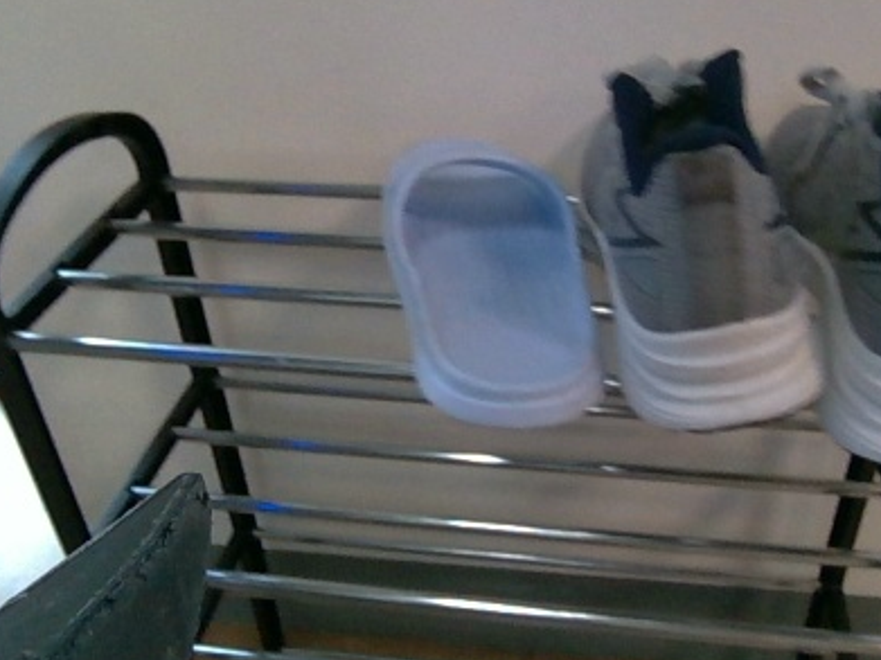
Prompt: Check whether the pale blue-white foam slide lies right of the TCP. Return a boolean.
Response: false

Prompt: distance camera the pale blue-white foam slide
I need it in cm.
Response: 44.7

